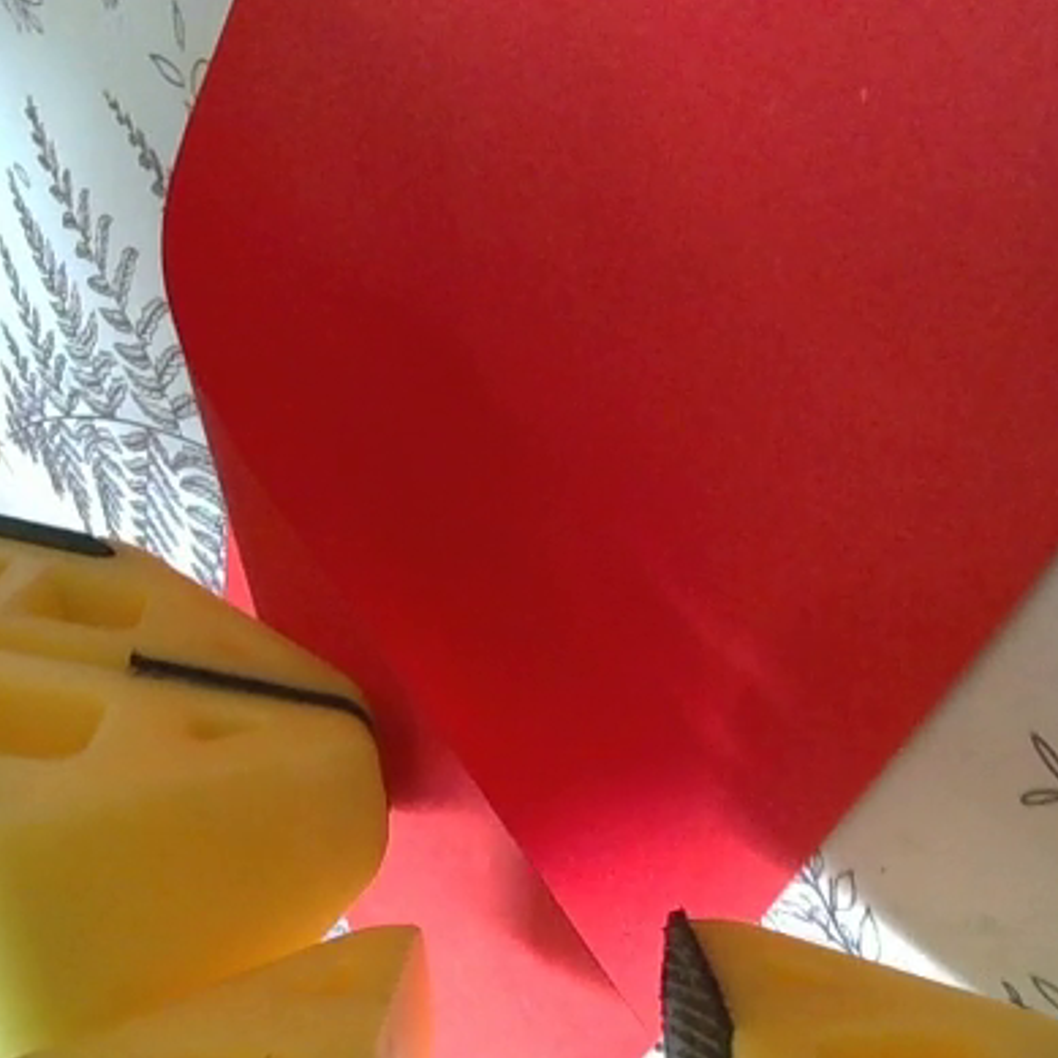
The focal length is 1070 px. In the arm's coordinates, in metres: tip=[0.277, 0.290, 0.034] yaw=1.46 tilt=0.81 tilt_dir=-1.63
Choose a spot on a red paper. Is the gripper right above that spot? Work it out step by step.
Red paper: at (686, 297)
Where the gripper would land: (710, 844)
Offset right in the image ≈ -0.007 m
Offset up in the image ≈ 0.054 m
Image right, in the arm's axes = (cos(yaw), sin(yaw)) = (cos(1.46), sin(1.46)) = (0.111, 0.994)
Image up, in the arm's axes = (-sin(yaw), cos(yaw)) = (-0.994, 0.111)
Move = offset right × image right + offset up × image up = -0.007 × (0.111, 0.994) + 0.054 × (-0.994, 0.111) = (-0.054, -0.001) m
Goal = tip + move = (0.277, 0.290) + (-0.054, -0.001) = (0.223, 0.289) m
Distance to move = √((-0.054)² + (-0.001)²) = 0.054 m
Lined up (within 0.02 m)? 0.054 ≥ 0.02, so no
